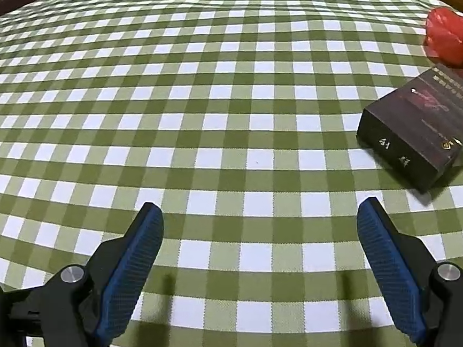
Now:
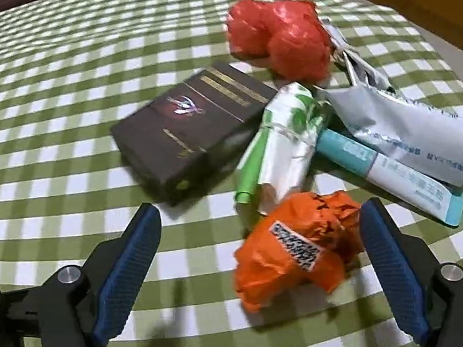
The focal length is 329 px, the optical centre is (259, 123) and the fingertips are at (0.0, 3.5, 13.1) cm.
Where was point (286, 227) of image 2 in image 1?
out of view
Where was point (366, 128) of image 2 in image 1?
out of view
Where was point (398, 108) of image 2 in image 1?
out of view
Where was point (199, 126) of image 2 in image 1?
[448, 122]
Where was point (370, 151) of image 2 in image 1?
out of view
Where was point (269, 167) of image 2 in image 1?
out of view
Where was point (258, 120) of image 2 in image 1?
out of view
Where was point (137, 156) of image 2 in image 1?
[401, 142]
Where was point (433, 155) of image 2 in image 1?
out of view
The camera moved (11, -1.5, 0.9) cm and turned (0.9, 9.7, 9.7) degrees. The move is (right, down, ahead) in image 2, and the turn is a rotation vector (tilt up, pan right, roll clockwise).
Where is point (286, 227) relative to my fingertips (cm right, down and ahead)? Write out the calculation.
Match in image 1: out of view, so can't triangulate
Depth ≈ 11.3 cm
Right of the camera = (x - centre x) · depth / focal length = (286 - 259) · 11.3 / 329 = 0.9 cm
Down from the camera = (y - centre y) · depth / focal length = (227 - 123) · 11.3 / 329 = 3.6 cm
From the fingertips = (right, down, depth) - fingertips = (0.9, 3.6, 11.3) - (0.0, 3.5, 13.1) = (0.9, 0.1, -1.8) cm
Between the fingers? yes
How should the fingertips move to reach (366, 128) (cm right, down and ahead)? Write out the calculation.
Match in image 1: out of view, so can't triangulate
Depth ≈ 17.8 cm
Right of the camera ≈ 6.0 cm
Down from the camera ≈ 0.3 cm
From the fingertips = (right, down, depth) - fingertips = (6.0, 0.3, 17.8) - (0.0, 3.5, 13.1) = (6.0, -3.2, 4.7) cm
Between the fingers? no
